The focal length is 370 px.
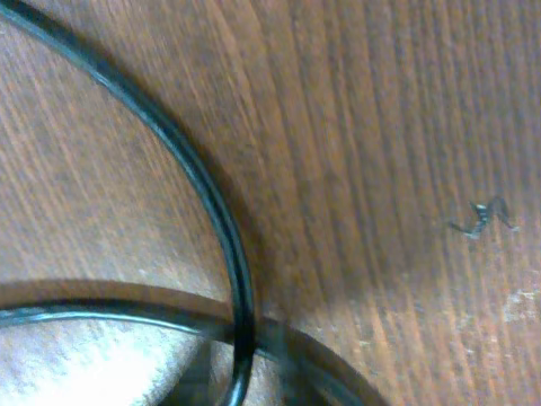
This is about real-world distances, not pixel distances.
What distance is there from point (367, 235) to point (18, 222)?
92mm

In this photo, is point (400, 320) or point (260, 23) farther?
point (400, 320)

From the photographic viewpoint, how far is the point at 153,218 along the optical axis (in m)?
0.09

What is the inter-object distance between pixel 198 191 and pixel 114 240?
27mm

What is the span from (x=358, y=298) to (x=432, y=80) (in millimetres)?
60

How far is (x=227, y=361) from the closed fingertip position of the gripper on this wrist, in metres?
0.01

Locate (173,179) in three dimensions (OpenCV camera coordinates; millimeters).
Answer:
(-25, -6, 92)

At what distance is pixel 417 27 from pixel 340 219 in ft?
0.17

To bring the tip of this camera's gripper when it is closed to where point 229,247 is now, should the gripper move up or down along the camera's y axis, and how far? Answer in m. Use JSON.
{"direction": "up", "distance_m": 0.023}

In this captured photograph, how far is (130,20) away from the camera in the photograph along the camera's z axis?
8.4 centimetres

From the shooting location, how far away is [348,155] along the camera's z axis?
9.6cm

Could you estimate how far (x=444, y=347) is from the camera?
110 mm

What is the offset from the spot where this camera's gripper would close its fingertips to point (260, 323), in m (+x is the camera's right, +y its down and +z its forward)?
(0.003, -0.001, 0.008)

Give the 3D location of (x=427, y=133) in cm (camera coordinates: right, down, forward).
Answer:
(4.0, -1.8, 9.7)

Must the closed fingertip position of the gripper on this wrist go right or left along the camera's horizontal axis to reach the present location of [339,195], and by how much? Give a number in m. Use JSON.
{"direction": "right", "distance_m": 0.024}

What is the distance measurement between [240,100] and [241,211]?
0.03 meters

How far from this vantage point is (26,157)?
8.8 cm

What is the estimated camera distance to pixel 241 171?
94 mm

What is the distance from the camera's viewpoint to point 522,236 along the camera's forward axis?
0.10 m

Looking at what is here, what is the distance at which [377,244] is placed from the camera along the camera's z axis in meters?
0.10

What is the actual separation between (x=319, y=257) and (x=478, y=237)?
45 mm

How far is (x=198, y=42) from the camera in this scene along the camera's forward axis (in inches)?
3.40

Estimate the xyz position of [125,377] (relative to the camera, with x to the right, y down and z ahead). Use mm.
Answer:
(-42, 50, 102)
